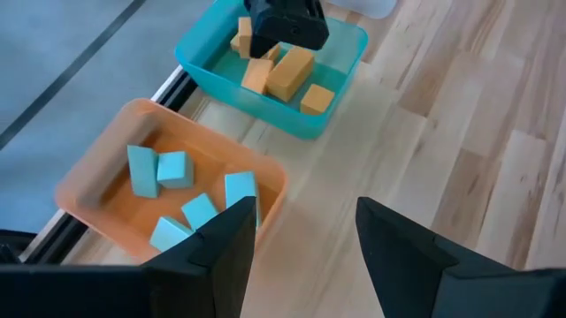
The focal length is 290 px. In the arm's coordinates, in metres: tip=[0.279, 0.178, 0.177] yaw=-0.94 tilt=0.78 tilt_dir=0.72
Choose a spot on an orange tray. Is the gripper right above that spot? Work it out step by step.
Orange tray: at (95, 195)
Going straight down, the gripper lands at: (312, 260)
Offset right in the picture ≈ -0.224 m
Offset up in the picture ≈ 0.062 m
Picture right, in the arm's axes = (cos(yaw), sin(yaw)) = (cos(-0.94), sin(-0.94)) = (0.590, -0.808)
Picture up, in the arm's axes = (-sin(yaw), cos(yaw)) = (0.808, 0.590)
Move = offset right × picture right + offset up × picture up = -0.224 × (0.590, -0.808) + 0.062 × (0.808, 0.590) = (-0.082, 0.218) m
New position = tip + move = (0.279, 0.178) + (-0.082, 0.218) = (0.197, 0.396) m
Distance to move = √((-0.082)² + 0.218²) = 0.233 m
Lined up (within 0.02 m)? 0.233 ≥ 0.02, so no
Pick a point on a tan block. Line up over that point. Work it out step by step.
Tan block: at (289, 74)
Going straight down, the gripper lands at: (312, 260)
Offset right in the picture ≈ -0.019 m
Offset up in the picture ≈ 0.201 m
Picture right, in the arm's axes = (cos(yaw), sin(yaw)) = (cos(-0.94), sin(-0.94)) = (0.590, -0.808)
Picture up, in the arm's axes = (-sin(yaw), cos(yaw)) = (0.808, 0.590)
Move = offset right × picture right + offset up × picture up = -0.019 × (0.590, -0.808) + 0.201 × (0.808, 0.590) = (0.151, 0.134) m
New position = tip + move = (0.279, 0.178) + (0.151, 0.134) = (0.430, 0.312) m
Distance to move = √(0.151² + 0.134²) = 0.202 m
Lined up already (within 0.02 m)? 0.202 ≥ 0.02, so no
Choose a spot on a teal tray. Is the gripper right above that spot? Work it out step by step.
Teal tray: at (213, 64)
Going straight down, the gripper lands at: (312, 260)
Offset right in the picture ≈ -0.121 m
Offset up in the picture ≈ 0.243 m
Picture right, in the arm's axes = (cos(yaw), sin(yaw)) = (cos(-0.94), sin(-0.94)) = (0.590, -0.808)
Picture up, in the arm's axes = (-sin(yaw), cos(yaw)) = (0.808, 0.590)
Move = offset right × picture right + offset up × picture up = -0.121 × (0.590, -0.808) + 0.243 × (0.808, 0.590) = (0.125, 0.241) m
New position = tip + move = (0.279, 0.178) + (0.125, 0.241) = (0.404, 0.419) m
Distance to move = √(0.125² + 0.241²) = 0.271 m
Lined up (within 0.02 m)? 0.271 ≥ 0.02, so no
